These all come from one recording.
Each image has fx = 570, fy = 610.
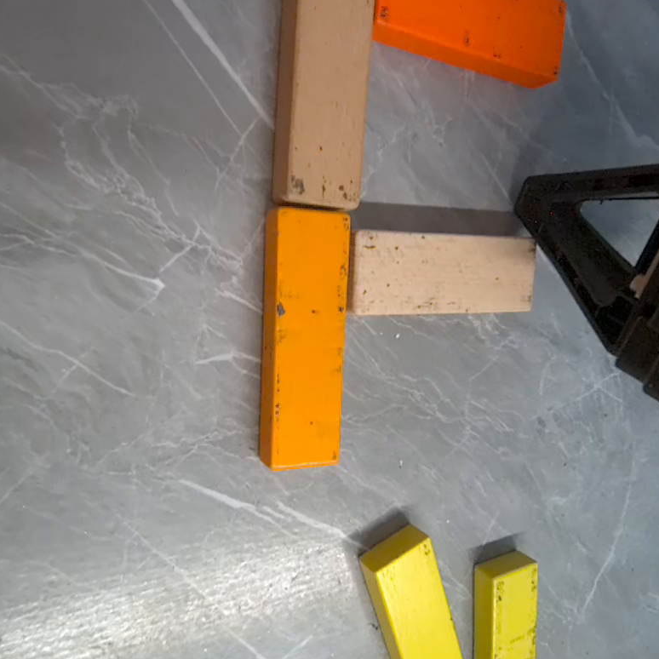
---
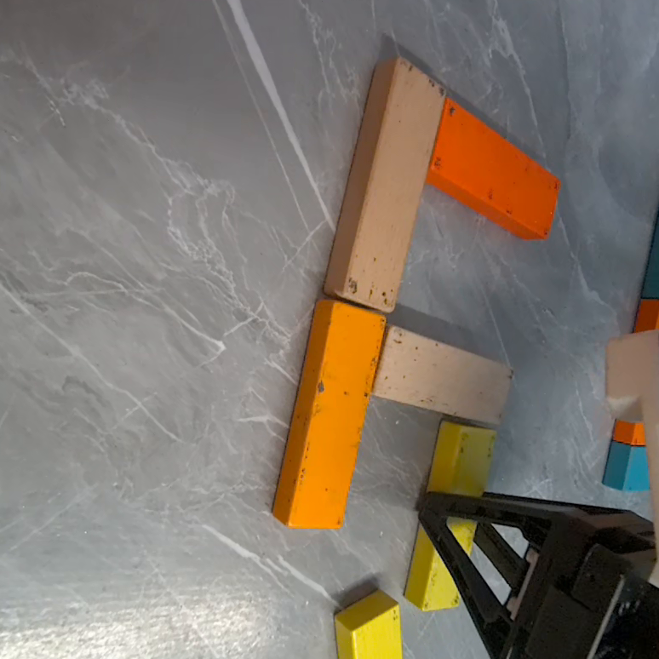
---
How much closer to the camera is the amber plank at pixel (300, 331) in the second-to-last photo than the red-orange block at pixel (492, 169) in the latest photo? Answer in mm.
57 mm
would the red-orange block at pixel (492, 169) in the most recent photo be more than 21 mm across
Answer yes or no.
yes
